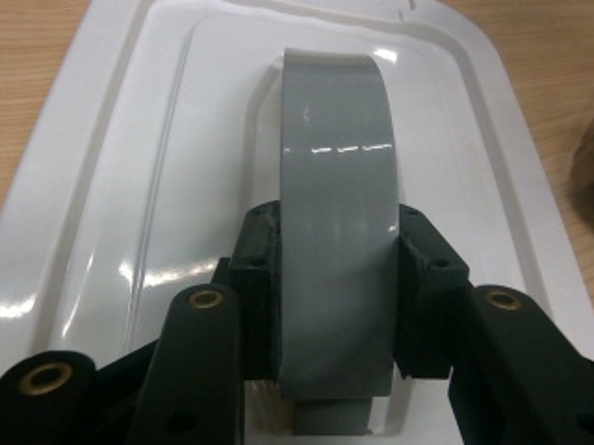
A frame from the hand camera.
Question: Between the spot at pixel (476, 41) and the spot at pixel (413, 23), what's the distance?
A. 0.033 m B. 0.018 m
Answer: A.

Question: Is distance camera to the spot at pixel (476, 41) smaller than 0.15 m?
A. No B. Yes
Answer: A.

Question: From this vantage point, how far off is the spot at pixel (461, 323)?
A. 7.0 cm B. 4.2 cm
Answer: A.

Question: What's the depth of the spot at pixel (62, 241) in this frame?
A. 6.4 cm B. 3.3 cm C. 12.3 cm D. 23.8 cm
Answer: C.

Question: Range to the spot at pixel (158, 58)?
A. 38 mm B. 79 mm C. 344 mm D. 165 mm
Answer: D.

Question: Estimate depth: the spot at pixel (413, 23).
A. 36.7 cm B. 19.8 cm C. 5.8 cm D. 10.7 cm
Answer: B.

